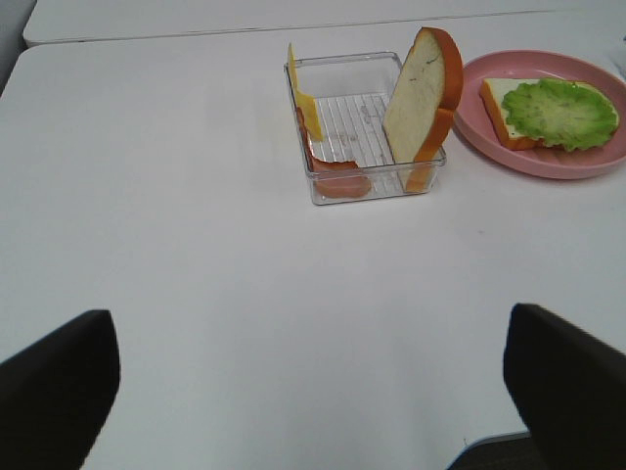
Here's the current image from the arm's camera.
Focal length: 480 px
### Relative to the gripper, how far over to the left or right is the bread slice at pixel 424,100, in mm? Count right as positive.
109

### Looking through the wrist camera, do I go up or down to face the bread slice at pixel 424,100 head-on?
up

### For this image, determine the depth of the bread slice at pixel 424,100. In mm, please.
443

